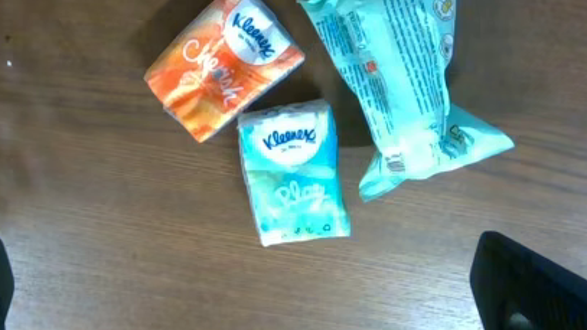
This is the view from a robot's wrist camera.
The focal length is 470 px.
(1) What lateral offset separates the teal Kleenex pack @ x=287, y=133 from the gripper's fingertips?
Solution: For the fingers to line up with the teal Kleenex pack @ x=287, y=133, the hand should shift 2.3 cm to the right.
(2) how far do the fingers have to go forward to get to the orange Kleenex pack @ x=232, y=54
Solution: Looking down the gripper's axis, the fingertips are behind the orange Kleenex pack @ x=232, y=54 by 16.5 cm.
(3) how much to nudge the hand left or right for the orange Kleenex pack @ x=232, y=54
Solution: The TCP must translate sideways to align with the orange Kleenex pack @ x=232, y=54, by 0.7 cm to the left.
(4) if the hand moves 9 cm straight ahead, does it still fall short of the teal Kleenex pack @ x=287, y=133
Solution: yes
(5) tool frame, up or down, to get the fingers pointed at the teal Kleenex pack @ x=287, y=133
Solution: In the gripper frame, pointing straight at the teal Kleenex pack @ x=287, y=133 requires the gripper to move down.
